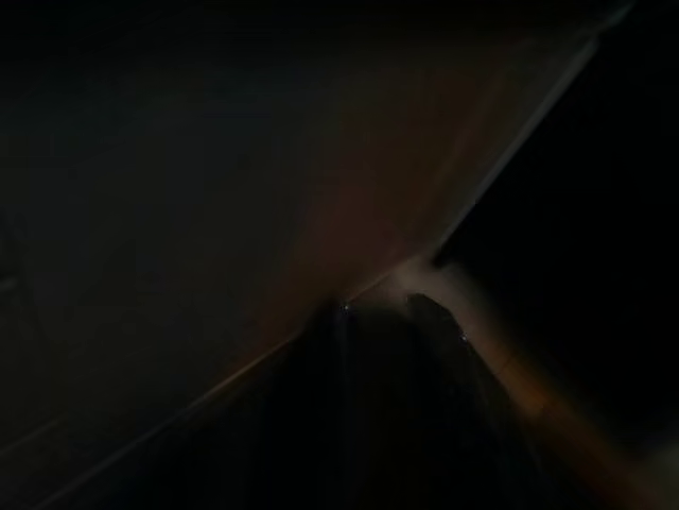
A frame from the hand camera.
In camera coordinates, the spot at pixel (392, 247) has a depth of 610 millimeters.
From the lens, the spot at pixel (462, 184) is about 836 millimeters away.
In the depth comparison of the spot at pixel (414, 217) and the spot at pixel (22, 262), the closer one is the spot at pixel (22, 262).
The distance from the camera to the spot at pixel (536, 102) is 812 millimeters.
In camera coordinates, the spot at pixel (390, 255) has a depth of 737 millimeters.
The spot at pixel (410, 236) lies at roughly 780 millimeters from the camera.
